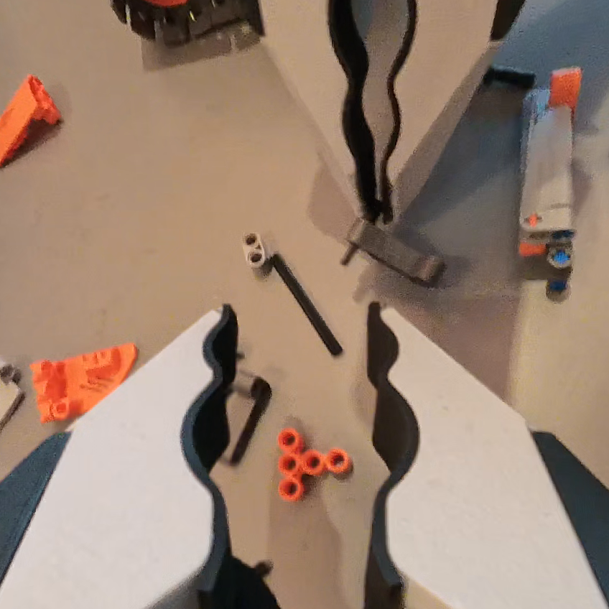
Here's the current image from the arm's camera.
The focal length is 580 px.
The distance between the lens and pixel x=315, y=379 is 20.0 centimeters.
The distance between the lens and pixel x=488, y=498 is 7.8 centimeters.
The distance between the lens and pixel x=62, y=446 is 8.8 centimeters.
The distance between the lens and pixel x=437, y=184 is 21.6 centimeters.
The distance between the lens and pixel x=433, y=193 is 21.5 centimeters.
